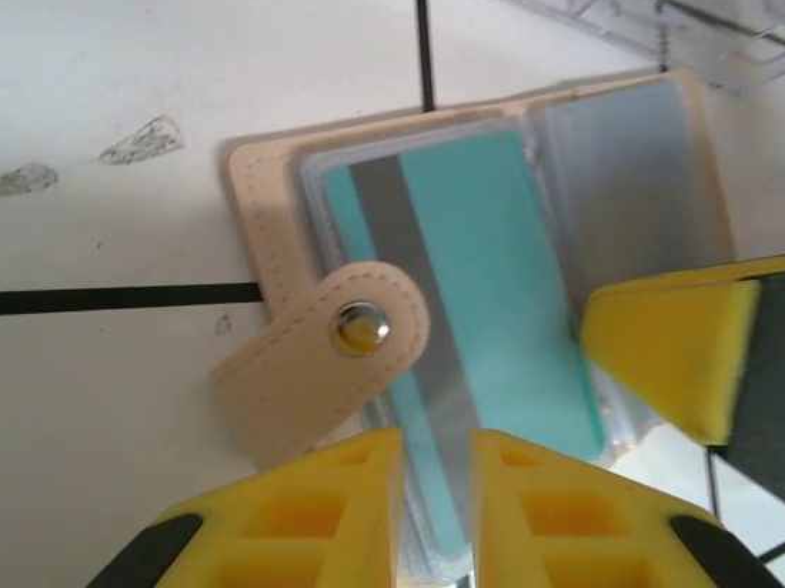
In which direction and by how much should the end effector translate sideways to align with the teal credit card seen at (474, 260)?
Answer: Should be 9 mm to the right.
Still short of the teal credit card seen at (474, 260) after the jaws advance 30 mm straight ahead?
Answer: Yes.
